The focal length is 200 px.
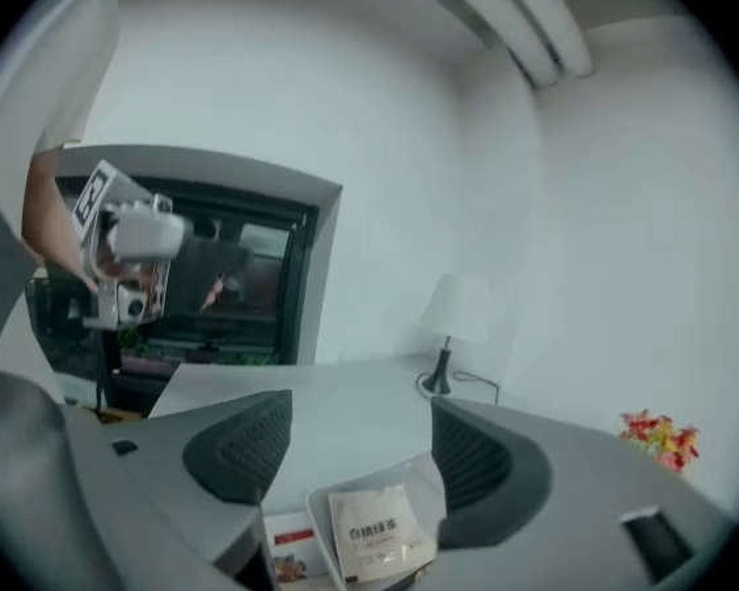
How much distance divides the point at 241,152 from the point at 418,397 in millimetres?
885

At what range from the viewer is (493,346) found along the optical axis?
0.701 m

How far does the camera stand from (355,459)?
0.287 meters

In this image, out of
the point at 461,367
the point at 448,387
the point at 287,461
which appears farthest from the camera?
the point at 461,367

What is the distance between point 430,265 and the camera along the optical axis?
871 millimetres

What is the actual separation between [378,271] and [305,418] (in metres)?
0.537

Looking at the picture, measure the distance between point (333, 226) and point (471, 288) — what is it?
477 mm

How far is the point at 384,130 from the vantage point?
66.4 cm

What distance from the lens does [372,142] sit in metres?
0.647

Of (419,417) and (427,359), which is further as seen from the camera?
(427,359)

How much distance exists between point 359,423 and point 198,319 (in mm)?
1176

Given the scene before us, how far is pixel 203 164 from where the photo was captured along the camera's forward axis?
0.450 m

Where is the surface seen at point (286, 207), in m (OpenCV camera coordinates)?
(-0.348, -0.374, 0.756)

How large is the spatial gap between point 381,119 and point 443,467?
981 millimetres

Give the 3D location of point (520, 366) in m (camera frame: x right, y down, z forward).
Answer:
(0.552, 0.253, 0.597)

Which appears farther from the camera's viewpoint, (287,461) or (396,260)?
(396,260)

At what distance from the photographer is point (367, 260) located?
0.706 metres

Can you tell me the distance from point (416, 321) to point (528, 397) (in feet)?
1.782

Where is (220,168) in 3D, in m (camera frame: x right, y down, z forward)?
(-0.485, -0.426, 0.489)

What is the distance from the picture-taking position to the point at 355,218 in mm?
659

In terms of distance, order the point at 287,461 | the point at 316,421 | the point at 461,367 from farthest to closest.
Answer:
the point at 461,367 > the point at 316,421 > the point at 287,461

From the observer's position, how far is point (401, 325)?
0.835 meters

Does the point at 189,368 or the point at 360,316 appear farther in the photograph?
the point at 360,316
